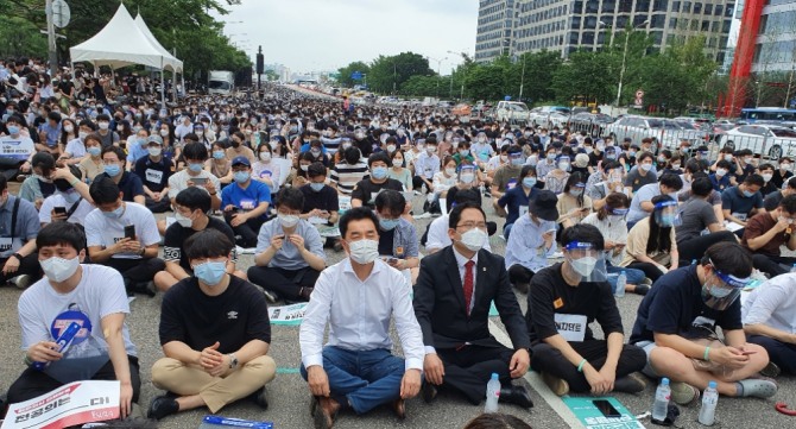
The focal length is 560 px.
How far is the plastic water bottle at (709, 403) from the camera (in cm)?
387.3
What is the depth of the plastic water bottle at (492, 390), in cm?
385.0
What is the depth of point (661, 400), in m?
3.881
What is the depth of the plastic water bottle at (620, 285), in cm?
651.2
